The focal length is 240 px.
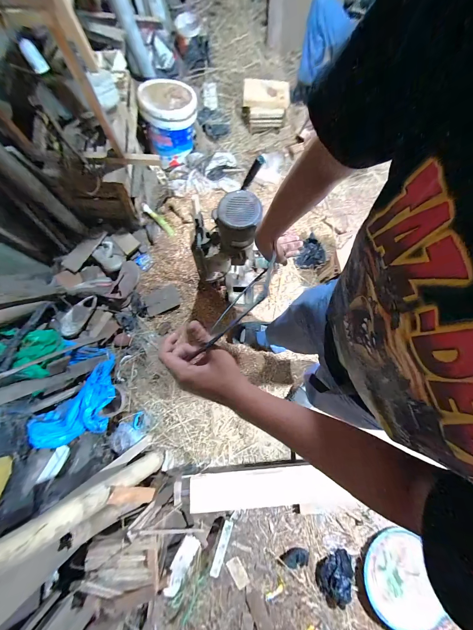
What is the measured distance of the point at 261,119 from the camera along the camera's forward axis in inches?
61.87

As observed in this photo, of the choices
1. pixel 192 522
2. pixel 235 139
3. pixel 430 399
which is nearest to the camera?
pixel 430 399

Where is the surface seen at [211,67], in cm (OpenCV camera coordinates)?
(-16.7, -164.8, 162.2)

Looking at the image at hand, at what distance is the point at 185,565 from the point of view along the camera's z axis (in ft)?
3.612

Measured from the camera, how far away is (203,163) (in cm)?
147.0

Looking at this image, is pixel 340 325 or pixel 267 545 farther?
pixel 267 545

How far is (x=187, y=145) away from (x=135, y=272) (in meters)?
0.825

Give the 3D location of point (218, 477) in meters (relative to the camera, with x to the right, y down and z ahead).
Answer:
(-0.077, 0.697, 1.048)

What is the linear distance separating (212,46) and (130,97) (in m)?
0.891

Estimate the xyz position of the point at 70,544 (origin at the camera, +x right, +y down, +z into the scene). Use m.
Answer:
(-0.622, 0.860, 0.914)

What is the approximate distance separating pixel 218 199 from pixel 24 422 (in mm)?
1465

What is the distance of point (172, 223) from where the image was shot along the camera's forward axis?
4.581ft

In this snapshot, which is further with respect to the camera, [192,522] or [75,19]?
[192,522]

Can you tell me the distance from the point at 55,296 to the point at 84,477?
83.4 centimetres

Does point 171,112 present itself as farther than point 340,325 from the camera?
Yes

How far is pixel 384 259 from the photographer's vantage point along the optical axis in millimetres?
218

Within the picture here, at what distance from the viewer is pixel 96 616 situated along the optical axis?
1068 mm

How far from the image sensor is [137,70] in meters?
1.304

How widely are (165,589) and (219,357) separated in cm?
137.0

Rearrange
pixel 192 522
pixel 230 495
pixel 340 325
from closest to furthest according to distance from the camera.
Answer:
pixel 340 325
pixel 230 495
pixel 192 522

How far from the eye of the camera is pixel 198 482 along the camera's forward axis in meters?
1.021

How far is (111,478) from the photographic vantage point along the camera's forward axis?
0.941m

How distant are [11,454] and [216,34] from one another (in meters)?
2.520
